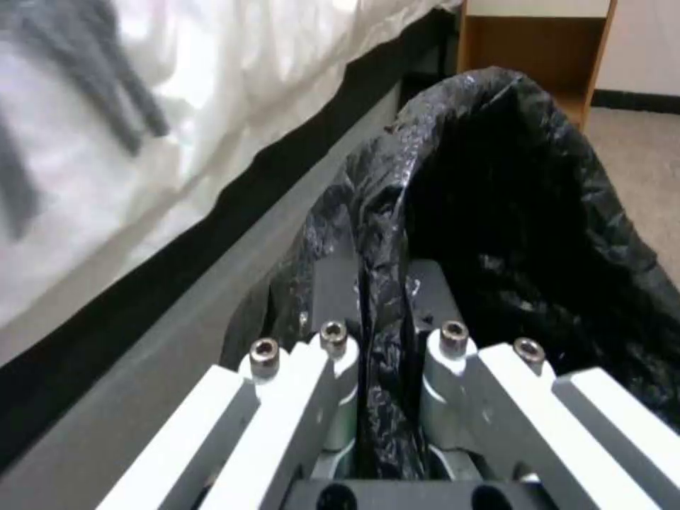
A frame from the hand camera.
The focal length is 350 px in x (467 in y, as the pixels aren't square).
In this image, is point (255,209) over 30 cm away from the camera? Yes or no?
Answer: yes
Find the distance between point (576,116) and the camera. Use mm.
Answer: approximately 1046 mm
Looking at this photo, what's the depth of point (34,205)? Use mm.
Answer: approximately 237 mm
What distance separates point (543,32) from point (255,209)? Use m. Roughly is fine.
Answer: approximately 1.20 m
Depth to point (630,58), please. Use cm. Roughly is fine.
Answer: approximately 117 cm
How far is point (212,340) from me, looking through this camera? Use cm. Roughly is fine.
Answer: approximately 48 cm
